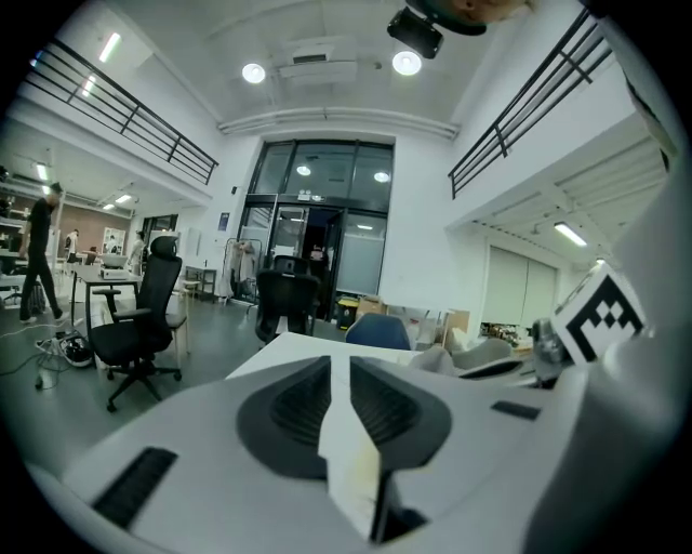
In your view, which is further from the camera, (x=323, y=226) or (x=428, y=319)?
(x=323, y=226)

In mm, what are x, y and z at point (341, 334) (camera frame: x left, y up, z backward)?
(39, -1056, -2819)

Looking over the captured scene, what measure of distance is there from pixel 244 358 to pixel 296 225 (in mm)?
2802

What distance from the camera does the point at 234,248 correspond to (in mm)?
3066

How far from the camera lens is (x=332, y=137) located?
11.122 ft

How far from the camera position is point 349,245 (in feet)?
11.299

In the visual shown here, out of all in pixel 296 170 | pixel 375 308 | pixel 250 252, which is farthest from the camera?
pixel 296 170

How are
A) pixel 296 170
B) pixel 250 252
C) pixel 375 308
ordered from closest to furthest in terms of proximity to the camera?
pixel 375 308 < pixel 250 252 < pixel 296 170

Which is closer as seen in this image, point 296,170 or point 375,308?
point 375,308

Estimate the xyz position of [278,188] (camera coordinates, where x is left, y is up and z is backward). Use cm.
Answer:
(157.2, 212.0, -352.4)

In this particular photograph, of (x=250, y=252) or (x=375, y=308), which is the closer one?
(x=375, y=308)

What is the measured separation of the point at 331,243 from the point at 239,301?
8.441 ft

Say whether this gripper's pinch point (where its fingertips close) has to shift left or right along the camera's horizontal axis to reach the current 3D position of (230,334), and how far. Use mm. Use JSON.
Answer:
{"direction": "left", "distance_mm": 1652}

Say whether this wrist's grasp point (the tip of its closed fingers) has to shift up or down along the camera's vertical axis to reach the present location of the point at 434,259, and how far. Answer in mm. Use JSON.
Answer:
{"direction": "up", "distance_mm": 393}

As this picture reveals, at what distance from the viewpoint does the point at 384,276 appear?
3.119m

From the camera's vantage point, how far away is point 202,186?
113.30 inches

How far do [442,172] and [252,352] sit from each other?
16.000 feet

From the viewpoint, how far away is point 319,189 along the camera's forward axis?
3521 millimetres

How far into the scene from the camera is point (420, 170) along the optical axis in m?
3.039

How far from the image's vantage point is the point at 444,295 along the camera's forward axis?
2.965 meters

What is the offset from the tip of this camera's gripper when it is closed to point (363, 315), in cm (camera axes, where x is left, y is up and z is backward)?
(-14.0, -23.0, -103.6)

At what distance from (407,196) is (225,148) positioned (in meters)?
4.986

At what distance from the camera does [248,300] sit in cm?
350.5

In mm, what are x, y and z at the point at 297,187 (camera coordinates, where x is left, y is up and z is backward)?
(1089, 2126, -3558)

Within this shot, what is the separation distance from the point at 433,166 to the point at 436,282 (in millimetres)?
2639

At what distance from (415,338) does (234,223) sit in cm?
442.4

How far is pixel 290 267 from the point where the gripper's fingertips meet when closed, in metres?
1.174
